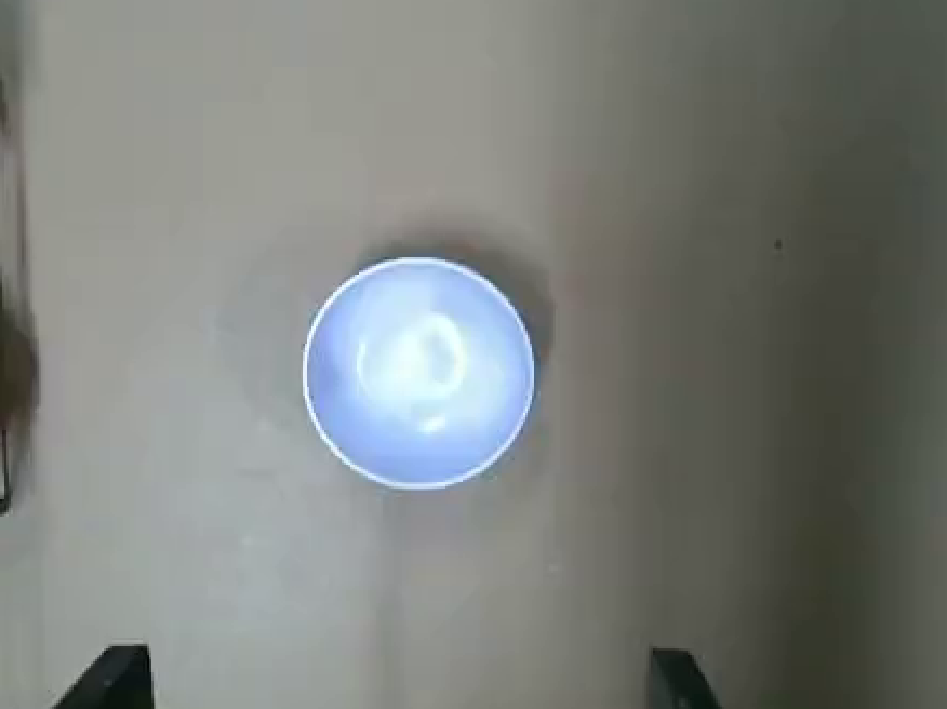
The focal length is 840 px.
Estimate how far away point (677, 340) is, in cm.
53.1
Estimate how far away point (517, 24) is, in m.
0.506
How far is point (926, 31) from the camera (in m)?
0.508
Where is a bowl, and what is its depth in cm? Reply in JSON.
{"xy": [418, 368], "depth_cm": 51.9}
